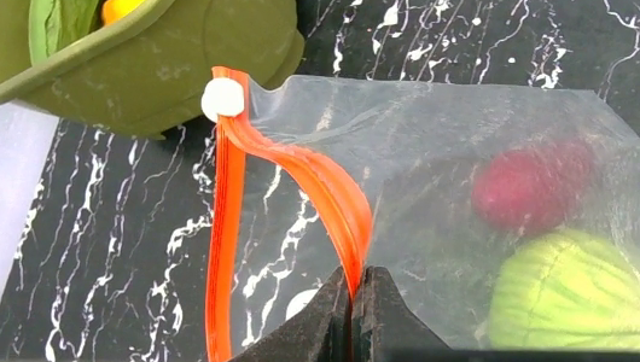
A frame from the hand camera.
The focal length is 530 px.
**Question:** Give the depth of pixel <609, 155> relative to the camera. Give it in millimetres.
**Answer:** Pixel <609, 155> sits about 345 millimetres away.

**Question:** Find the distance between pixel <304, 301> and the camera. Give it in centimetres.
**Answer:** About 44.3 centimetres from the camera.

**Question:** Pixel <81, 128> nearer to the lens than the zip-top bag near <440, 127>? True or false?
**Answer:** false

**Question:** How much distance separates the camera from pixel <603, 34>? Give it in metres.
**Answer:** Pixel <603, 34> sits about 0.369 metres away.

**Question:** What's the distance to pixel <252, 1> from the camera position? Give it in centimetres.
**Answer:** 43.1 centimetres from the camera.

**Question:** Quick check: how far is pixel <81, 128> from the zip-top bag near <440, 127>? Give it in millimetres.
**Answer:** About 450 millimetres apart.

